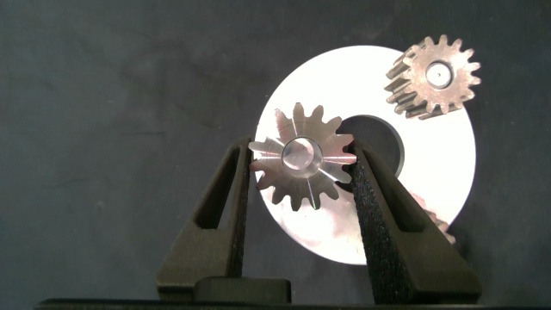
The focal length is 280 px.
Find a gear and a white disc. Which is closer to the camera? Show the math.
Gear: at (429, 73), depth ≈ 14.8 cm
White disc: at (339, 81), depth ≈ 17.6 cm
Comparison: 14.8 < 17.6
Answer: gear
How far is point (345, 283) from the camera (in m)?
0.183
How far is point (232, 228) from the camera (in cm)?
7.6
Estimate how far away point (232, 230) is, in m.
0.075
